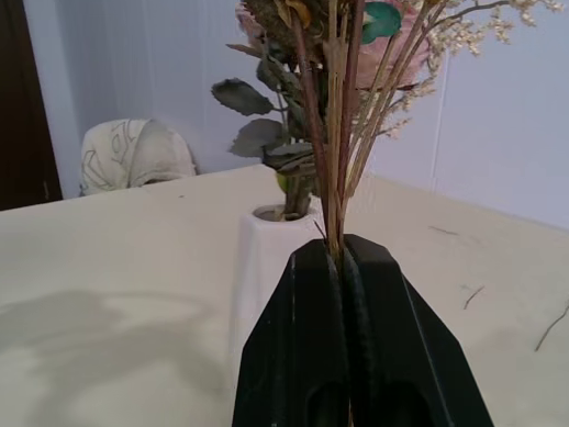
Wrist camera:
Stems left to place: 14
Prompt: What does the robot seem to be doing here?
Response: It seems to be arranging dried or artificial flowers, holding some by their stems near a vase.

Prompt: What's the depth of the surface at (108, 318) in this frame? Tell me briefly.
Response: 0.397 m.

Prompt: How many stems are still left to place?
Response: There are 14 stems left to place.

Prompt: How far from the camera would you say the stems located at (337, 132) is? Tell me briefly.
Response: Approximately 0.093 m.

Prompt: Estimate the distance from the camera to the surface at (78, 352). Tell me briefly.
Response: 0.353 m or so.

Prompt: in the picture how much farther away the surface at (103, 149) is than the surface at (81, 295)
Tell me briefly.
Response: by 0.897 m

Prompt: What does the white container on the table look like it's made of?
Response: It looks like smooth white ceramic, though it could be plastic.

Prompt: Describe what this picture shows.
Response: A dark gripper holds a bunch of thin brown stems in front of a white vase with leaves and pink flowers, on a pale surface with a crumpled white cloth at the back and a few loose stem pieces on the right.

